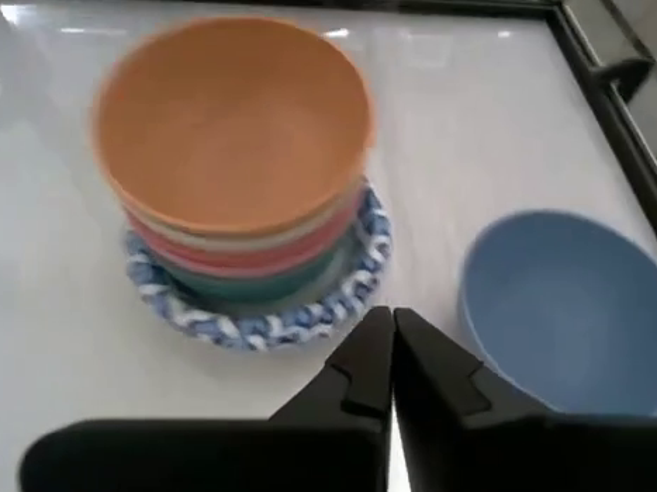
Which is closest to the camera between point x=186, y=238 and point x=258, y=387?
point x=186, y=238
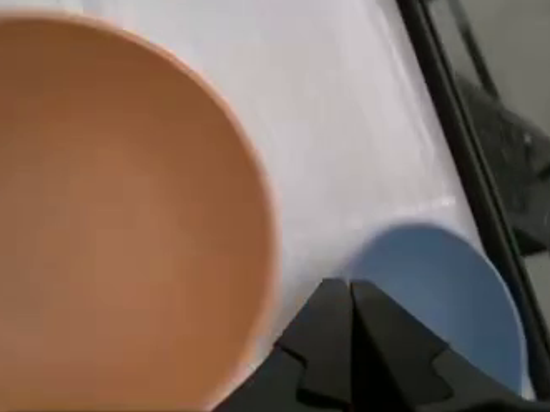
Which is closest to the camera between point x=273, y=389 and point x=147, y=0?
point x=273, y=389
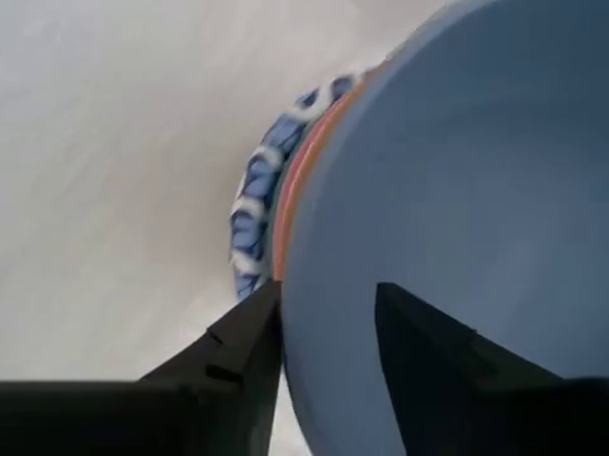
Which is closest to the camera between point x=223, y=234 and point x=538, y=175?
point x=538, y=175
